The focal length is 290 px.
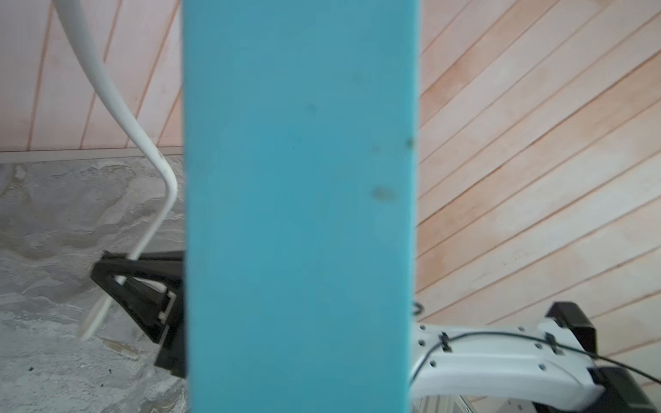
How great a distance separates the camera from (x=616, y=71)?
61.5 cm

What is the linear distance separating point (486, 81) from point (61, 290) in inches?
33.72

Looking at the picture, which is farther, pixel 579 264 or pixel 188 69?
pixel 579 264

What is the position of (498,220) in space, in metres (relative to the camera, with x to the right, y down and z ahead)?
(0.394, 0.030, 0.750)

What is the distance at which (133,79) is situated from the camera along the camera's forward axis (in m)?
0.408

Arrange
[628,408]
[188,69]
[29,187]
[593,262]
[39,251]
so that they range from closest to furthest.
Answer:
[188,69] < [628,408] < [39,251] < [29,187] < [593,262]

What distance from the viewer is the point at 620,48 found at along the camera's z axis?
1.988 feet

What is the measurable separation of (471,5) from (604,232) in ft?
1.742

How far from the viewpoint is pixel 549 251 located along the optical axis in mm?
720

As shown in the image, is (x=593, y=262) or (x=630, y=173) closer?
(x=630, y=173)

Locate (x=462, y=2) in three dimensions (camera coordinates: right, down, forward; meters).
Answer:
(0.297, -0.436, 0.687)

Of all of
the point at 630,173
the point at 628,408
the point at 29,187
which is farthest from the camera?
the point at 630,173

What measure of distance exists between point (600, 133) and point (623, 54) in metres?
0.136

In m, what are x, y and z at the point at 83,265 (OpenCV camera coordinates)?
(-0.320, 0.072, 0.341)

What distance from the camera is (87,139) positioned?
422 millimetres

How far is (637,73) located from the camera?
0.604 m

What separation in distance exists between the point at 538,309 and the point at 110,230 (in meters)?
0.898

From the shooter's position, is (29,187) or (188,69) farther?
(29,187)

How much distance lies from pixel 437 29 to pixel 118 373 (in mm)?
863

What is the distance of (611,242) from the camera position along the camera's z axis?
674mm

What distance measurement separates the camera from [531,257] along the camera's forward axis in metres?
0.737

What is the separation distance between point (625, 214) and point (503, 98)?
313 mm

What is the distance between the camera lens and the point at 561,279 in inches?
28.42
